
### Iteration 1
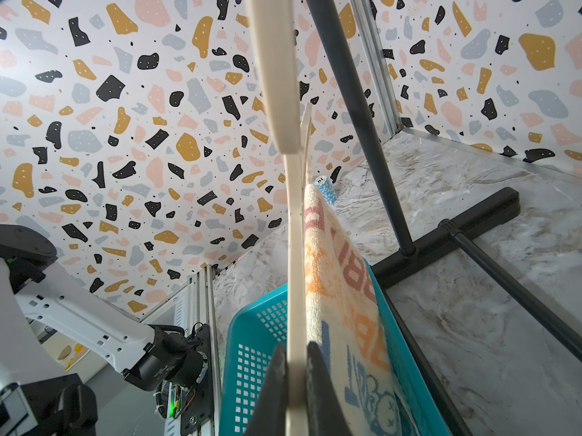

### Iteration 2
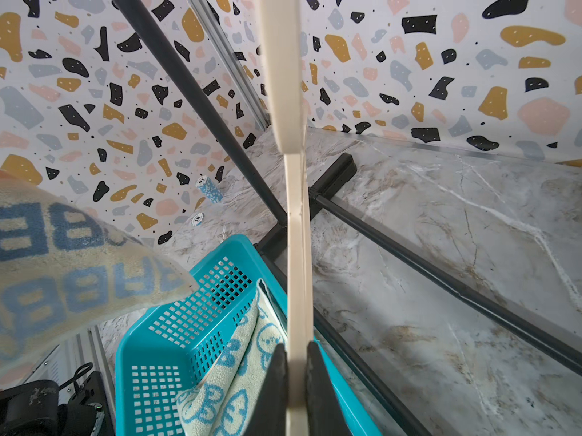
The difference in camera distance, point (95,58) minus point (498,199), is 173 millimeters.
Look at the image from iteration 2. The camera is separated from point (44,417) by 366 millimeters.
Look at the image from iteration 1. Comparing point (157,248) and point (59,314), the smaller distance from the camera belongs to point (59,314).
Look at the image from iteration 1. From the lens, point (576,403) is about 250 millimeters away.
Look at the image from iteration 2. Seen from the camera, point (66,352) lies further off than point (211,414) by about 291 millimeters.
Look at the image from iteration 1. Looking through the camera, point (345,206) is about 637 millimeters away.
